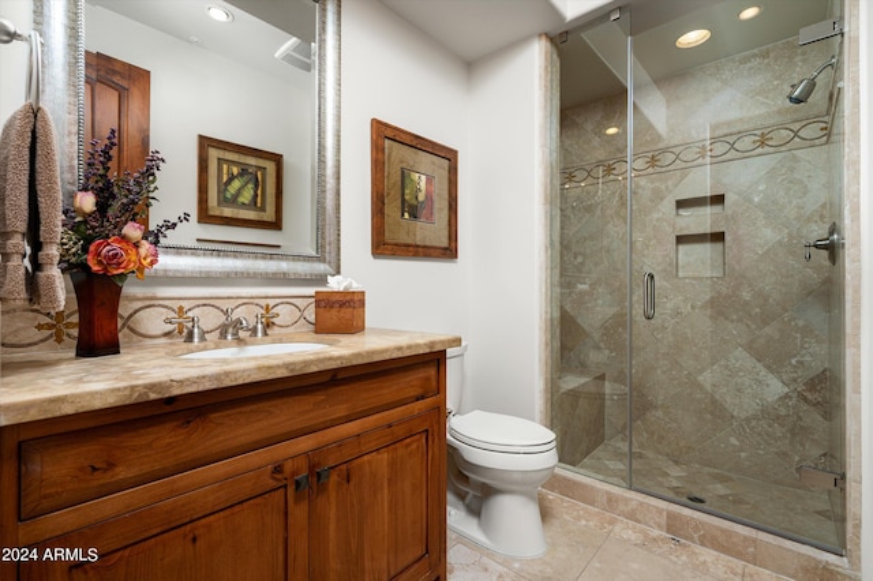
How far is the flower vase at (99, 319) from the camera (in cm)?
92.9
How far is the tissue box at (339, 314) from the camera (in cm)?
138.6
